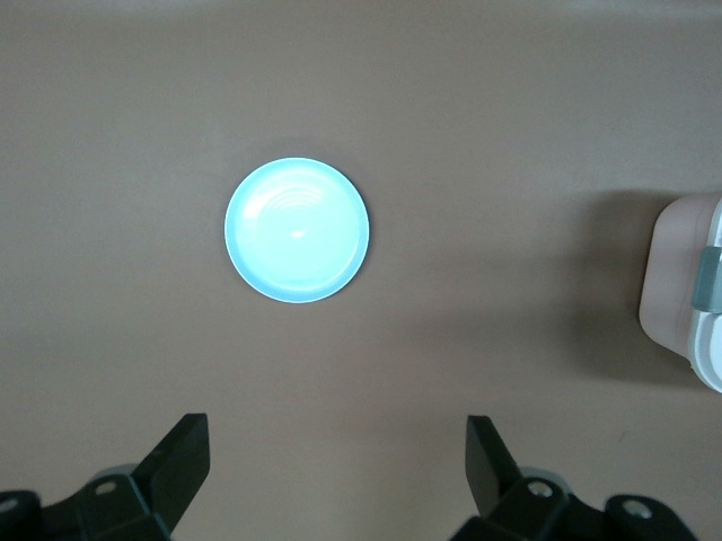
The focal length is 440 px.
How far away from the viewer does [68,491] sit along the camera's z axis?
62.6cm

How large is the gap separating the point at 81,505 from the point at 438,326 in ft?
1.698

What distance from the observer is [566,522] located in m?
0.097

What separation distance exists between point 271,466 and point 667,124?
2.292 feet

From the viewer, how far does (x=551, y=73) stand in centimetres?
54.9

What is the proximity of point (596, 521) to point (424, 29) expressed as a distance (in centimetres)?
57.5

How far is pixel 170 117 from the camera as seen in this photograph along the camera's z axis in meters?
0.561

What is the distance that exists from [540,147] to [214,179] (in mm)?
424

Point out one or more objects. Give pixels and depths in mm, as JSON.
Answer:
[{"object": "blue plate", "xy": [297, 230], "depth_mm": 571}]

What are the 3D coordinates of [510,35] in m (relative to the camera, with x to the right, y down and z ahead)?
(0.183, -0.301, 0.544)

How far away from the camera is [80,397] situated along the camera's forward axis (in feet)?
1.996

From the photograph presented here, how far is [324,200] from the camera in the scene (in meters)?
0.565

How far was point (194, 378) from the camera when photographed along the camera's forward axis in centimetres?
60.3

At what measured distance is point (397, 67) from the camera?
0.550 meters

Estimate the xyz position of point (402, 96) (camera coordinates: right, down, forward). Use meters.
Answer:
(0.048, -0.228, 0.554)
